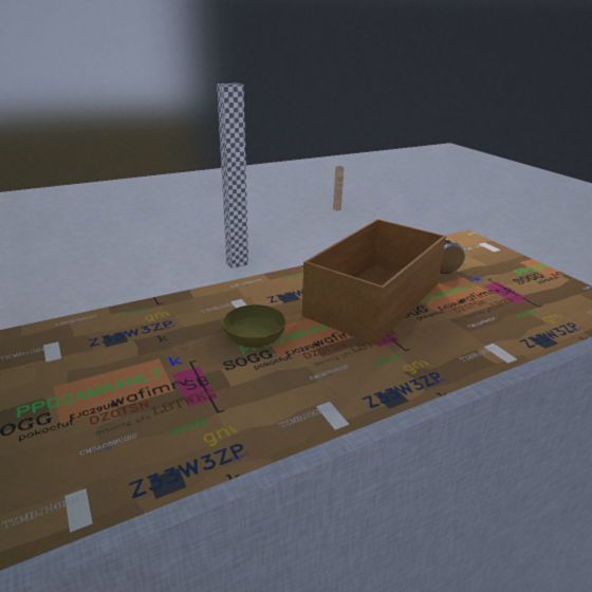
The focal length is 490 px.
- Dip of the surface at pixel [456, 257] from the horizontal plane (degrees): 90
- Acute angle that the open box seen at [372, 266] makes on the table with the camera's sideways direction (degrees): 54
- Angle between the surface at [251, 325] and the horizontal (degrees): 0
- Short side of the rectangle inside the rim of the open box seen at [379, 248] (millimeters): 171
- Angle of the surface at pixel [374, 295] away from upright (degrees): 0
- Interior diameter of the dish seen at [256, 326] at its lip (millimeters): 124
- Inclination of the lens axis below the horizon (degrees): 29
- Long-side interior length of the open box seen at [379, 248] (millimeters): 315
